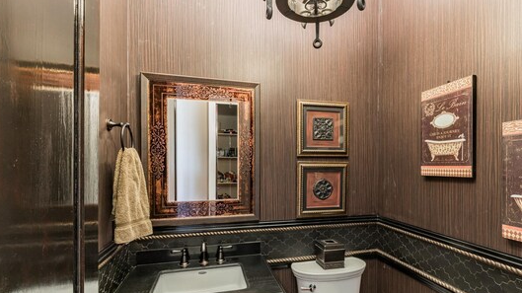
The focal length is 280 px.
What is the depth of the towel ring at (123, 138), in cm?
125.1
